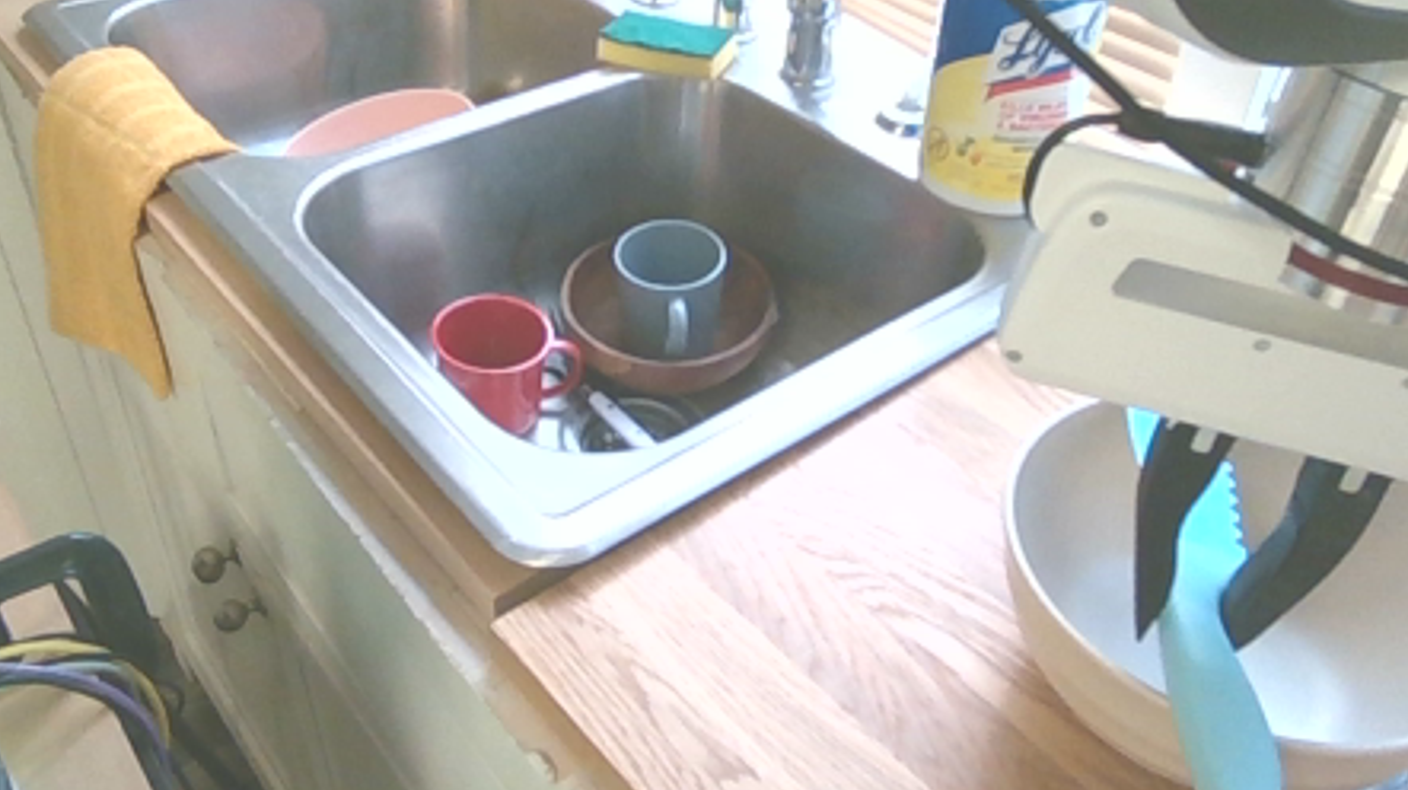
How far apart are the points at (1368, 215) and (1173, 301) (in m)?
0.063
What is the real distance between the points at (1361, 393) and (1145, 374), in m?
0.062
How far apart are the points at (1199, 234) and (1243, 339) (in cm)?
3.8
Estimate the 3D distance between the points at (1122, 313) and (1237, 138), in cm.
6.3
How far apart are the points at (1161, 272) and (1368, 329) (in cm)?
6.2
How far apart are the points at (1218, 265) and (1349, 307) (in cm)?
3.9
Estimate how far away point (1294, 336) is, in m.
0.388
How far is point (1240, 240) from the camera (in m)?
0.381
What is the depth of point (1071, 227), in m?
0.395
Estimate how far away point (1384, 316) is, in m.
0.380
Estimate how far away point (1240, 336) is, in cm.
39.3
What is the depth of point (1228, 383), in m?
0.401
